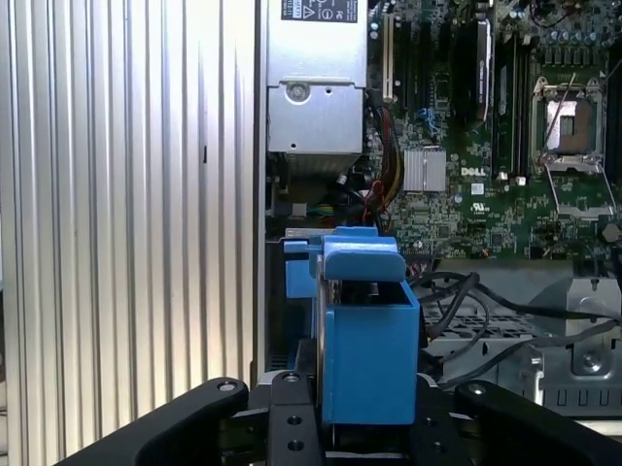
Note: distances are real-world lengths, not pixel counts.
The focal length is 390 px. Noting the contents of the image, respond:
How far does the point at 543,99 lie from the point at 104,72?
1.522ft

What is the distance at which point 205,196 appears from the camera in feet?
1.358

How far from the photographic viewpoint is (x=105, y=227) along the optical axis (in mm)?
405

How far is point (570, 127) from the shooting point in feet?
1.332

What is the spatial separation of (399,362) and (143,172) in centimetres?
38.6

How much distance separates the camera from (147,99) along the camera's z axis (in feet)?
1.333

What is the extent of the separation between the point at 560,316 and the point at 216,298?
331 millimetres

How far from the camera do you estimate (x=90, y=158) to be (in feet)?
1.322

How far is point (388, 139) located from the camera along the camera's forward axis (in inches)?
12.96

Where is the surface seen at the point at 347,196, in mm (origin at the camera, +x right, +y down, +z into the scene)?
(33, -37, 339)

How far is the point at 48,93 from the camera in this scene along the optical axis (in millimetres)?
400

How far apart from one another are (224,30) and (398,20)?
18.5cm

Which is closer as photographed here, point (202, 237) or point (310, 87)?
point (310, 87)

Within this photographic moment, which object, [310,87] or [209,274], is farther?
[209,274]

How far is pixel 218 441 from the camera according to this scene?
0.098 m

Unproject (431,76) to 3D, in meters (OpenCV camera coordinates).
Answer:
(0.126, -0.168, 0.397)

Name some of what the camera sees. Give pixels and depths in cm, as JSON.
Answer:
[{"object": "finned heatsink", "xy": [425, 170], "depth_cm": 39.3}]

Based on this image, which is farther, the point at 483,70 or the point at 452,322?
the point at 452,322
